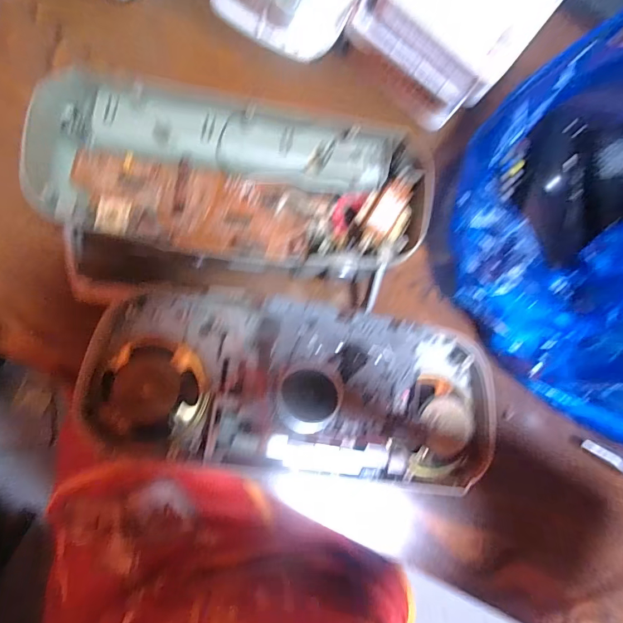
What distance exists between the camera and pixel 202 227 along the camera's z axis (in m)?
0.292

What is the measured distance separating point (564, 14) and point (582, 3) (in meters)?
0.016

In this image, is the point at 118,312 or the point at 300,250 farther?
the point at 300,250

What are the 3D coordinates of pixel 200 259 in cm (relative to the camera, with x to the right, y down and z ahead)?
(-8.3, -3.8, 28.4)

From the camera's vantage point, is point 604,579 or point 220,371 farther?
point 604,579

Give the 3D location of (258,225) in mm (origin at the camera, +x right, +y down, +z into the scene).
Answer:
(-41, -66, 299)

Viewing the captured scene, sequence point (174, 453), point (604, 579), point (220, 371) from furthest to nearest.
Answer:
point (604, 579) > point (220, 371) > point (174, 453)

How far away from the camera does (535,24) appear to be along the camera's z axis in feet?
1.189

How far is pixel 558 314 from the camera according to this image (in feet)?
1.081

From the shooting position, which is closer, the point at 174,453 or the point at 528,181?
the point at 174,453

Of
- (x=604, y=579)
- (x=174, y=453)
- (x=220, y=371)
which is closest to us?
(x=174, y=453)

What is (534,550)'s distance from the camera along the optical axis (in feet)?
1.022

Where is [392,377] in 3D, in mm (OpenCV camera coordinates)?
(54, 46, 261)

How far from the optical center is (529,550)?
312 millimetres

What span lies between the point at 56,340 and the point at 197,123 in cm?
19.6

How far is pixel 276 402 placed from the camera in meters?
0.237

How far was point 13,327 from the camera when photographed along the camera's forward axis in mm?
269

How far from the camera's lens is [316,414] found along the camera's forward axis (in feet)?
0.788

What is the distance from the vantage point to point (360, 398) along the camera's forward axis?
25.4 cm

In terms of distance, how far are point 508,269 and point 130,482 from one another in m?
0.394

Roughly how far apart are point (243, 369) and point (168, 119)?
0.193m

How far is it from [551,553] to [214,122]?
1.425 feet

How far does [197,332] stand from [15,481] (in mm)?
935
